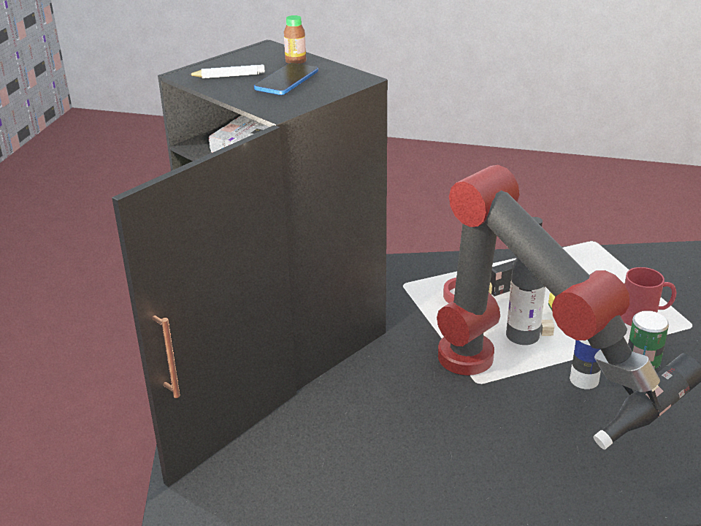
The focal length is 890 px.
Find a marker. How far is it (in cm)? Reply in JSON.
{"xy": [229, 71], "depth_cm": 174.4}
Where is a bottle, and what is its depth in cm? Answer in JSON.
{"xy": [294, 40], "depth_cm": 177.9}
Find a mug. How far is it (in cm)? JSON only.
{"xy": [645, 292], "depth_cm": 200.2}
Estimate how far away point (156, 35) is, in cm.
466.4
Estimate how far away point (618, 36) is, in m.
4.08
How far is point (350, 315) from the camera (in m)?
1.93
